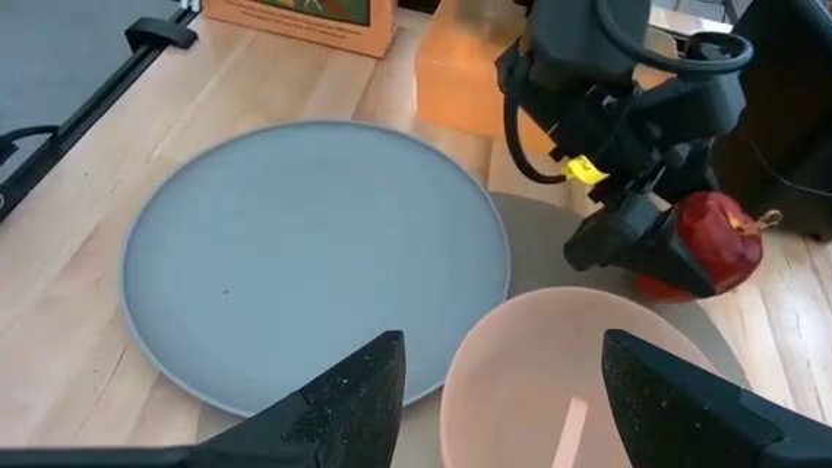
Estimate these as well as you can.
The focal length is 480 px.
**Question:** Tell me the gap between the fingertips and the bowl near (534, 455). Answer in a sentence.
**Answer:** It measures 8.3 in.

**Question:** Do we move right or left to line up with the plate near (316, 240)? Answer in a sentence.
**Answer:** For the plate near (316, 240), it's left.

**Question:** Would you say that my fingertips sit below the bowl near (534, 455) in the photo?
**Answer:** No.

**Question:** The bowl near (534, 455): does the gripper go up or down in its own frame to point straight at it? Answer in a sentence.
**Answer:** Shift down.

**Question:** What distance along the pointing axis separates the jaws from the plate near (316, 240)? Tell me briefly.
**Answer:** 9.6 in or so.

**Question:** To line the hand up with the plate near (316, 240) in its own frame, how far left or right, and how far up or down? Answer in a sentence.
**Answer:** Go 4.8 in left and 2.0 in down.

